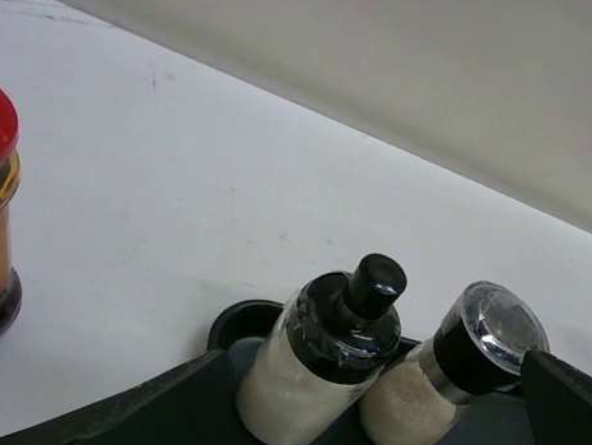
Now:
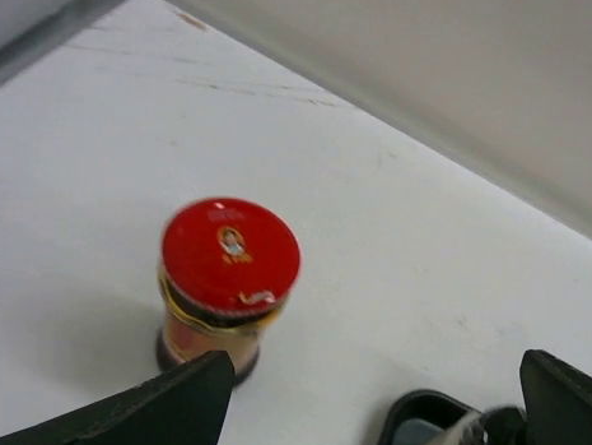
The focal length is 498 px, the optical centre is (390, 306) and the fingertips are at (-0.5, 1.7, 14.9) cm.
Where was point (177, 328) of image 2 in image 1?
out of view
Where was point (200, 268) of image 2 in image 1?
out of view
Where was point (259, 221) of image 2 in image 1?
out of view
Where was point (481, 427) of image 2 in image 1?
[305, 296]
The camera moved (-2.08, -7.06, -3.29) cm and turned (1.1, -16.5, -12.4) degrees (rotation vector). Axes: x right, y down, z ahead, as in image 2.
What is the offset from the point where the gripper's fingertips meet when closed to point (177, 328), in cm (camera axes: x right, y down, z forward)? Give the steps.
In image 1: out of view, so can't triangulate
Depth ≈ 26.1 cm
Right of the camera = (x − centre x) × depth / focal length = (177 − 390) × 26.1 / 498 = -11.2 cm
Down from the camera = (y − centre y) × depth / focal length = (328 − 306) × 26.1 / 498 = 1.2 cm
From the fingertips = (right, down, depth) − fingertips = (-11.2, 1.2, 26.1) − (-0.5, 1.7, 14.9) = (-10.7, -0.5, 11.2) cm
If I closed now, would that point be between the fingertips? no
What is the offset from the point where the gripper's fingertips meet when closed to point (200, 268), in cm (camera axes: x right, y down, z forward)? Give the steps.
In image 1: out of view, so can't triangulate
Depth ≈ 22.8 cm
Right of the camera = (x − centre x) × depth / focal length = (200 − 390) × 22.8 / 498 = -8.7 cm
Down from the camera = (y − centre y) × depth / focal length = (268 − 306) × 22.8 / 498 = -1.7 cm
From the fingertips = (right, down, depth) − fingertips = (-8.7, -1.7, 22.8) − (-0.5, 1.7, 14.9) = (-8.2, -3.4, 7.9) cm
If I closed now, would that point be between the fingertips? no
